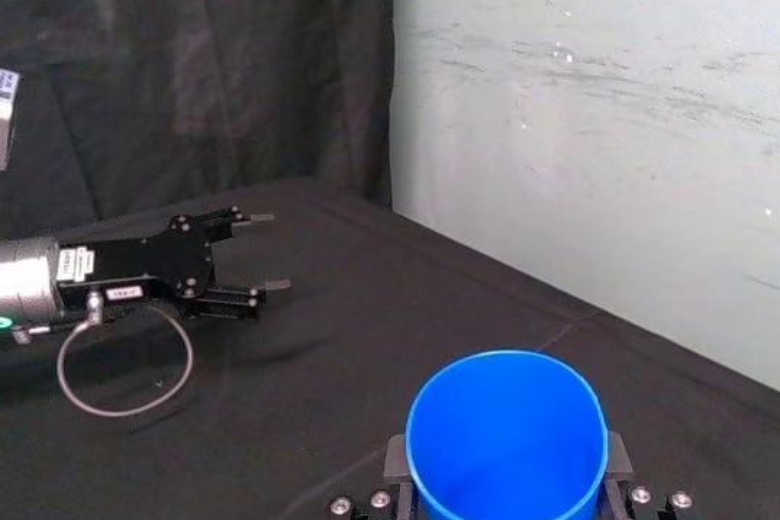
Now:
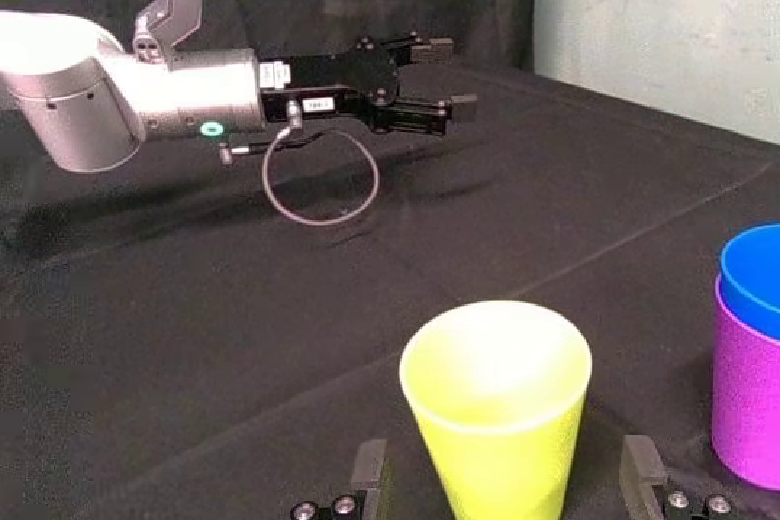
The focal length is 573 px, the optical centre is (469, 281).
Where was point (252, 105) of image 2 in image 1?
[47, 298]
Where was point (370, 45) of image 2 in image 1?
[186, 225]
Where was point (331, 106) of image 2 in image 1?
[139, 293]
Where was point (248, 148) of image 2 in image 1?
[48, 328]
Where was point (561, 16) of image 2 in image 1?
[416, 135]
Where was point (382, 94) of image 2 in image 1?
[191, 285]
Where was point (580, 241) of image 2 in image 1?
[391, 419]
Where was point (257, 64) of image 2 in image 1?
[56, 253]
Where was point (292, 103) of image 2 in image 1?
[93, 295]
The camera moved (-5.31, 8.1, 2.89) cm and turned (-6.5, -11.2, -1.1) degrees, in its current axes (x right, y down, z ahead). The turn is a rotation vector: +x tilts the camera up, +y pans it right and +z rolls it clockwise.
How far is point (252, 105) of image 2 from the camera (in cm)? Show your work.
In image 1: (47, 298)
Lens distortion: small
With the camera's turn undone = (47, 298) rotated by (6.5, 11.2, 1.1) degrees = (199, 228)
Parallax in y = 228 - 105 = 123 px
Pixels from centre = 228 - 281 = -53 px
Depth = (focal length · move down - pixels from centre · move ahead) / parallax = (573 · 8.1 - (-53) · 2.89) / 123 = (4641.3 - (-153.17)) / 123 = 4794.47 / 123 = 39.0 cm
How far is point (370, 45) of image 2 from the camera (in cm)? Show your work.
In image 1: (186, 225)
Lens distortion: small
With the camera's turn undone = (186, 225) rotated by (6.5, 11.2, 1.1) degrees = (313, 161)
Parallax in y = 161 - 45 = 116 px
Pixels from centre = 161 - 281 = -120 px
Depth = (focal length · move down - pixels from centre · move ahead) / parallax = (573 · 8.1 - (-120) · 2.89) / 116 = (4641.3 - (-346.8)) / 116 = 4988.1 / 116 = 43.0 cm
